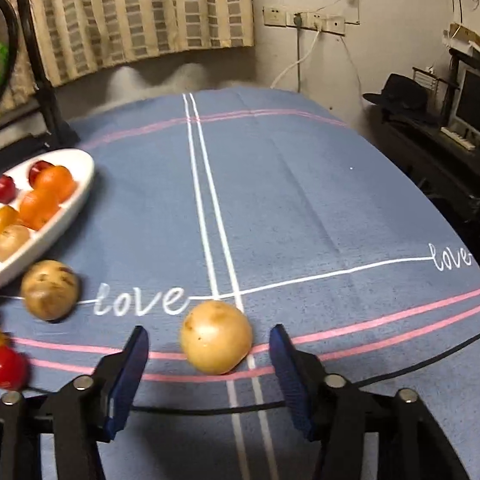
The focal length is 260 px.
open gripper how much for the pale tan fruit, in mm? Tell me briefly.
Answer: Maybe 36 millimetres.
